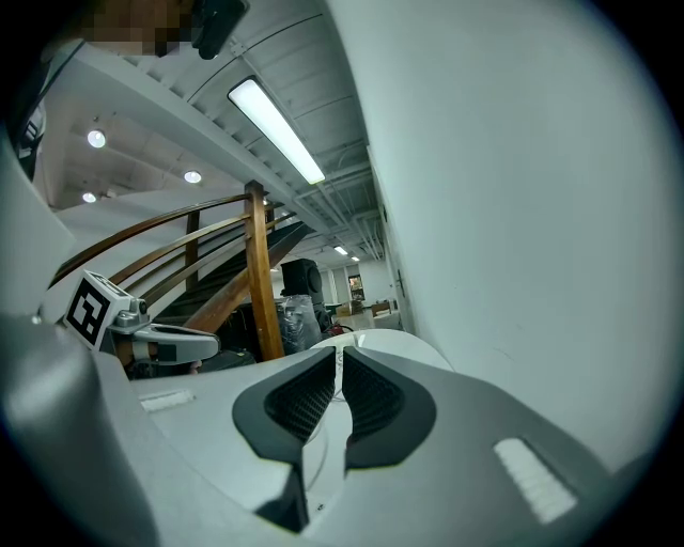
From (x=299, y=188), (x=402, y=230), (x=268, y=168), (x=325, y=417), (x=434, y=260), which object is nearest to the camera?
(x=325, y=417)

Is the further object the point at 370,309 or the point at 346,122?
the point at 370,309

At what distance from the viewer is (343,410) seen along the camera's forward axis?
1.064 feet

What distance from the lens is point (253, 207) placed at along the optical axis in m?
1.407

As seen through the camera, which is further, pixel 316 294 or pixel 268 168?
pixel 316 294

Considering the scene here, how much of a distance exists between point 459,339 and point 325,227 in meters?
2.951

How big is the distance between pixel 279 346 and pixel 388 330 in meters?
1.010

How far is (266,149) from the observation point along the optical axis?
133.3 cm

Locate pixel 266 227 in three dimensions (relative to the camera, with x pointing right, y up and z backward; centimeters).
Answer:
(-77.6, 45.6, -162.8)

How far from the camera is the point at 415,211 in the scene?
503 millimetres

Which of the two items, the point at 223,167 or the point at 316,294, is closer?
the point at 223,167

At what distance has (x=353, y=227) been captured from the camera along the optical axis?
3088 mm

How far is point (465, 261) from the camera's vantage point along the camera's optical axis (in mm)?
251

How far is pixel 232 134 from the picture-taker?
1039 mm

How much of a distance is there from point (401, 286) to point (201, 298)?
2061 millimetres

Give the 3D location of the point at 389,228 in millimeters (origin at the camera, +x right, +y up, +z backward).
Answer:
(532, 434, -1630)

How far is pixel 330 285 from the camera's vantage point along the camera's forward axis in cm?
394.6

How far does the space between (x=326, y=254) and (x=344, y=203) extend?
1.467 meters

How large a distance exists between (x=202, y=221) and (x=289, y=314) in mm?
2078

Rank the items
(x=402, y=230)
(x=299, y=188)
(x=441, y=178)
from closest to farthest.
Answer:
(x=441, y=178), (x=402, y=230), (x=299, y=188)

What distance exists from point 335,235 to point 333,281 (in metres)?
1.207

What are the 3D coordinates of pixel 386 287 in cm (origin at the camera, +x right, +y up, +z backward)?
(114.9, -45.0, -381.4)

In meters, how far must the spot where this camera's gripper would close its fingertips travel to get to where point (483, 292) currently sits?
0.256

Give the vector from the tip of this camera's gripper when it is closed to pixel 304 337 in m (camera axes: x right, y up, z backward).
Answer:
(-0.401, -0.741, -1.686)

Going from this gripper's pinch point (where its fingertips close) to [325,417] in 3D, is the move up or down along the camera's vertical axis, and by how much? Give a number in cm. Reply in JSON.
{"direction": "down", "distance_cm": 30.4}

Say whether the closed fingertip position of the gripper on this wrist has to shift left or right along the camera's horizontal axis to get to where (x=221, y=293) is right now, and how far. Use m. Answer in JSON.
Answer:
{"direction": "left", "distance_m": 0.900}

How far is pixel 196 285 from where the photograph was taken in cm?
174.4
